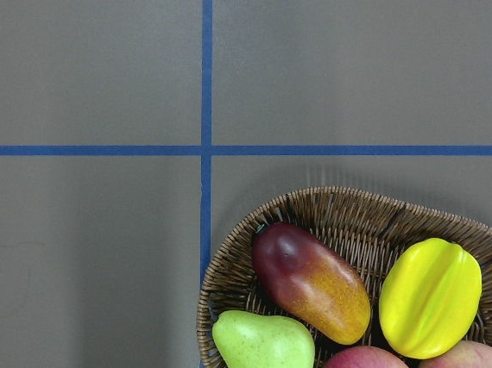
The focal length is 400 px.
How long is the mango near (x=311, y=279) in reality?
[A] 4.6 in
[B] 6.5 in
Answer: A
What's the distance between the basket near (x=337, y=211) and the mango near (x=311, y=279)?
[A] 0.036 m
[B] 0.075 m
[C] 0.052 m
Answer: B
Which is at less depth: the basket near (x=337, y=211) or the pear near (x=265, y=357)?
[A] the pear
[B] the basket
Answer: A
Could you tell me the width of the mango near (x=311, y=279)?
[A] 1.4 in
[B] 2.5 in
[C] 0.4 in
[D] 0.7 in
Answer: B
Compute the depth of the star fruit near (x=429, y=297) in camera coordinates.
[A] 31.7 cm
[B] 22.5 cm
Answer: A
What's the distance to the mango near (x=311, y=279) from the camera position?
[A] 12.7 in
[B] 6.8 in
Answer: A
